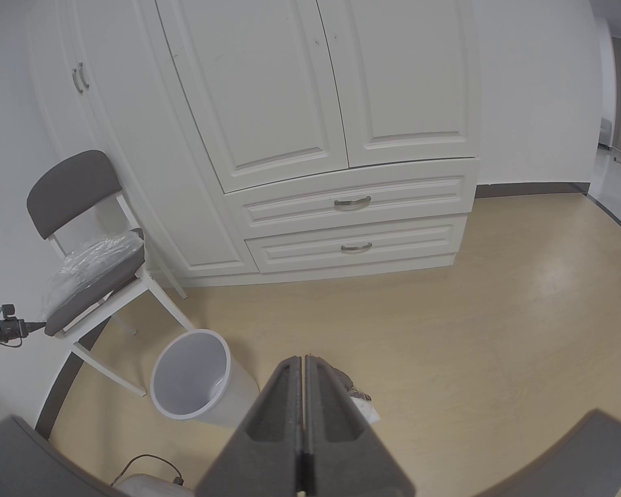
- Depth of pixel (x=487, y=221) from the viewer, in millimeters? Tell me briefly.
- Seen from the camera, pixel (x=487, y=221) lies at a depth of 942 millimeters.
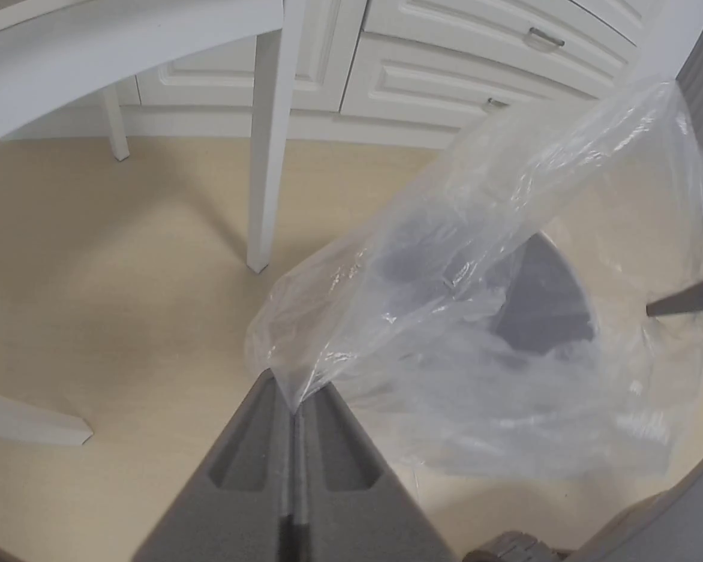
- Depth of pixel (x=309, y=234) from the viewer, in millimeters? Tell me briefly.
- Seen from the camera, pixel (x=309, y=234) lies at a depth of 514 millimeters.
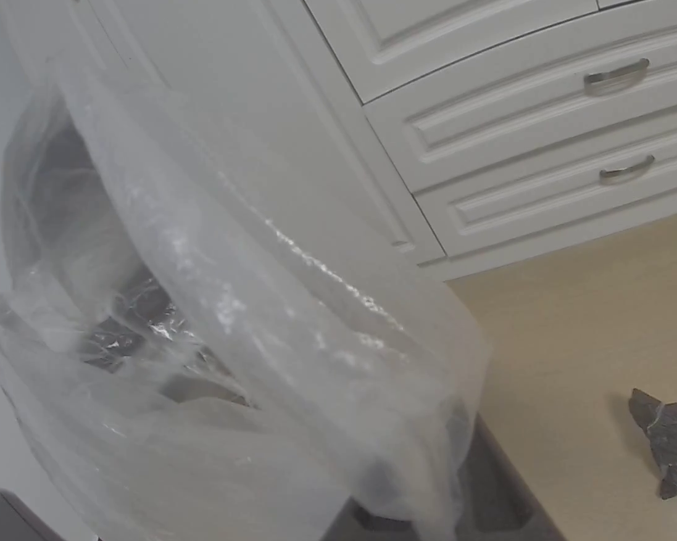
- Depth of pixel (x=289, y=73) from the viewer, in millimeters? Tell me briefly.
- Seen from the camera, pixel (x=289, y=73) lies at a depth of 491 millimeters.
